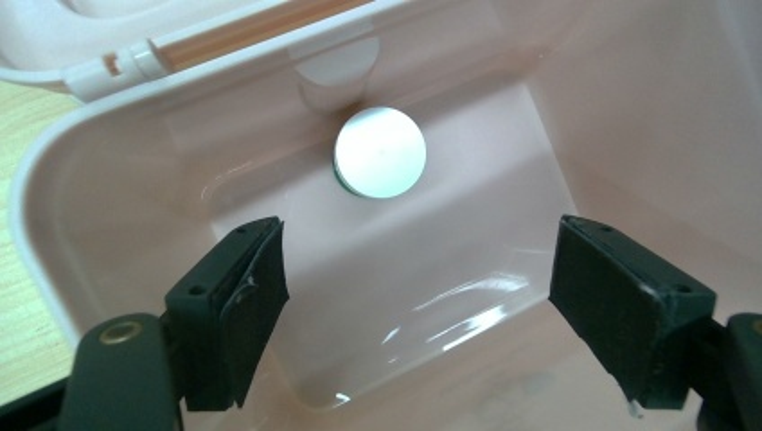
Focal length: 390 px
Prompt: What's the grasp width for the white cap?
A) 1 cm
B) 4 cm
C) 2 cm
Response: B) 4 cm

